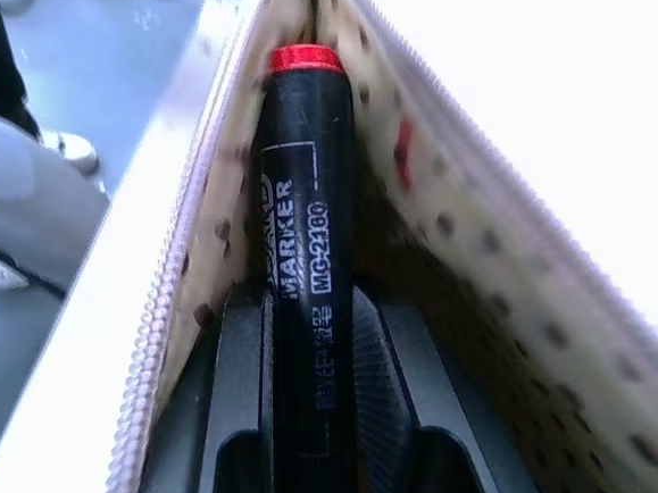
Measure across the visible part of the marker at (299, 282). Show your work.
True span ≈ 1.6 cm
Edge pixels: (268, 283), (352, 282)
Apparent span = sqrt((352 - 268)^2 + (283 - 282)^2) = 84 px
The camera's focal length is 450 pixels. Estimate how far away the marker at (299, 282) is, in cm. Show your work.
Distance from the camera = focal length * true span / apparent span = 450 * 1.6 / 84 = 8.6 cm
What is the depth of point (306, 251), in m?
0.082
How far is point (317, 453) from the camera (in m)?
0.086
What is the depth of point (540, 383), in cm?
7.7
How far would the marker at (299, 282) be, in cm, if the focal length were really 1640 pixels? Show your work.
Distance from the camera = focal length * true span / apparent span = 1640 * 1.6 / 84 = 31.2 cm
